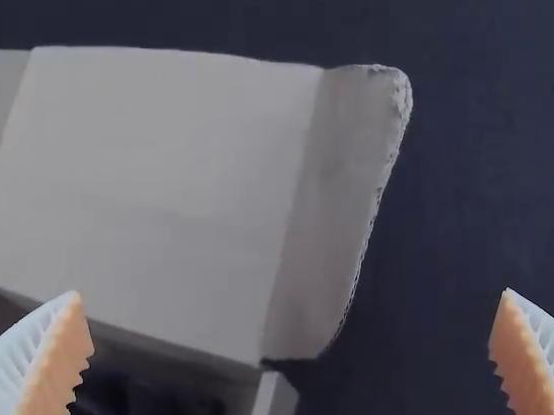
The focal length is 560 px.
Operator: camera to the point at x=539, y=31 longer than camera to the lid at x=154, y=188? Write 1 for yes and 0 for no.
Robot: 1
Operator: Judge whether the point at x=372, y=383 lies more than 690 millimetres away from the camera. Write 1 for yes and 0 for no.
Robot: 0
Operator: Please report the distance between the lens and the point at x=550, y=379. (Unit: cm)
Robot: About 9.4 centimetres
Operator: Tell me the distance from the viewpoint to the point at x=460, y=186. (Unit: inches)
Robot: About 13.1 inches
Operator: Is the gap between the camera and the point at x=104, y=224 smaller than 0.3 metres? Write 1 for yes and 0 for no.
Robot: 1
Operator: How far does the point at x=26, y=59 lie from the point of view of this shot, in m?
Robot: About 0.273 metres
